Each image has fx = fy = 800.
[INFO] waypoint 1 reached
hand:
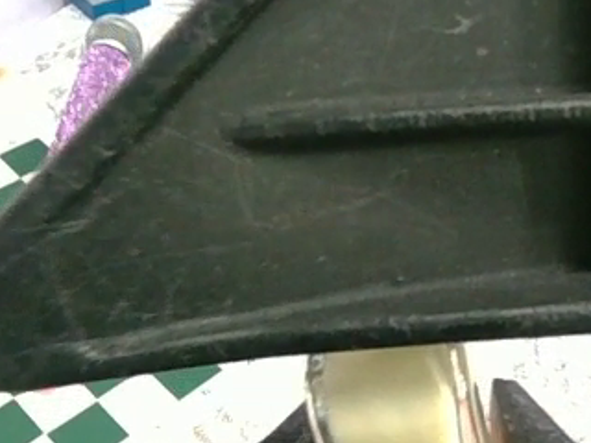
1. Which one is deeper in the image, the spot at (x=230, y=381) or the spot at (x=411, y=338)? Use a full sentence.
Checking the spot at (x=411, y=338) against the spot at (x=230, y=381), the farther from the camera turns out to be the spot at (x=230, y=381).
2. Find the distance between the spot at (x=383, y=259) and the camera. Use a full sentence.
The image puts the spot at (x=383, y=259) at a depth of 3.5 in.
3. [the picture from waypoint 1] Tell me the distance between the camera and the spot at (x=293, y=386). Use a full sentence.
The camera is separated from the spot at (x=293, y=386) by 21.4 in.
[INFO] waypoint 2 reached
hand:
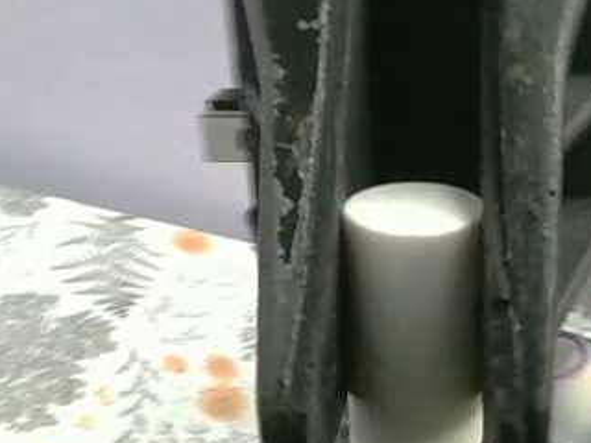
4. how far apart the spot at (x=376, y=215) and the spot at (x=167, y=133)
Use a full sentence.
The estimated distance from the spot at (x=167, y=133) to the spot at (x=376, y=215) is 29.9 in.
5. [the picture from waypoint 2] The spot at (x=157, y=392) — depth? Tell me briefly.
The depth at the spot at (x=157, y=392) is 25.7 in.
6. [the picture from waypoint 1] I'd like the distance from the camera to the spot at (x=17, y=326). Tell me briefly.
The depth of the spot at (x=17, y=326) is 3.2 in.
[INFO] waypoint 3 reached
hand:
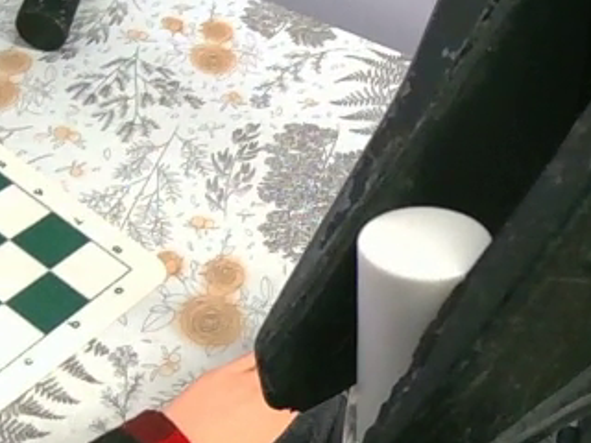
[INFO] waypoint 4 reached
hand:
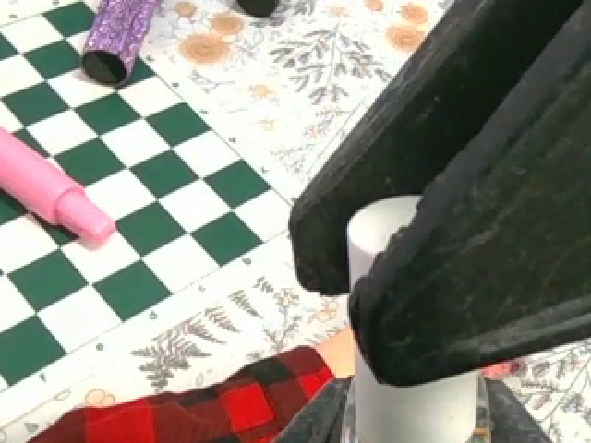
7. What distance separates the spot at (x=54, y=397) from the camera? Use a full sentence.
The camera sees the spot at (x=54, y=397) at a depth of 19.0 in.
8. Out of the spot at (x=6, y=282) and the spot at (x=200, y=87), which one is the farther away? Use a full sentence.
Between the spot at (x=6, y=282) and the spot at (x=200, y=87), the one lying at greater depth is the spot at (x=200, y=87).
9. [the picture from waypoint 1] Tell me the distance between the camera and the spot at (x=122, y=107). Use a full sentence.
The distance from the camera to the spot at (x=122, y=107) is 3.2 in.
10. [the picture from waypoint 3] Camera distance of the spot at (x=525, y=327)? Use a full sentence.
From the lens, the spot at (x=525, y=327) is about 3.4 in away.
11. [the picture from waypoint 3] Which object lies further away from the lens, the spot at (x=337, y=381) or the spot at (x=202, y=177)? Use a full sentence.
Looking at the spot at (x=337, y=381) and the spot at (x=202, y=177), the one further back is the spot at (x=202, y=177).
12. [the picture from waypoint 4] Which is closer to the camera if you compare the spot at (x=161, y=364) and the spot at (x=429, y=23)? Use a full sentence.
Comparing how far the spot at (x=161, y=364) and the spot at (x=429, y=23) are from the camera, the nearer is the spot at (x=161, y=364).
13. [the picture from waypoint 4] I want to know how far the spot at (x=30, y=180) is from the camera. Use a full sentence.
Judging by eye, the spot at (x=30, y=180) is 21.9 in from the camera.
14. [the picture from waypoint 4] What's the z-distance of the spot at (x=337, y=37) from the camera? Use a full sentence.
The camera is separated from the spot at (x=337, y=37) by 28.8 in.
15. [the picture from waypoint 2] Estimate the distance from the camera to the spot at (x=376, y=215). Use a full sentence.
From the lens, the spot at (x=376, y=215) is about 3.3 in away.
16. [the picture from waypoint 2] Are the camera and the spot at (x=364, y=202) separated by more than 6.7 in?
No.
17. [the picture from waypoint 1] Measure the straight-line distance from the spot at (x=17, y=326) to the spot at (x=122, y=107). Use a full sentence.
Taking depth into account, the spot at (x=17, y=326) and the spot at (x=122, y=107) are 0.9 in apart.
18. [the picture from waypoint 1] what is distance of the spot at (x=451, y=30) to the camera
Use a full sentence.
The distance from the camera to the spot at (x=451, y=30) is 3.4 in.
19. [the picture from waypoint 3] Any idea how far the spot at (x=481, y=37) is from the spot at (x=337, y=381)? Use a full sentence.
The straight-line distance between the spot at (x=481, y=37) and the spot at (x=337, y=381) is 1.9 in.
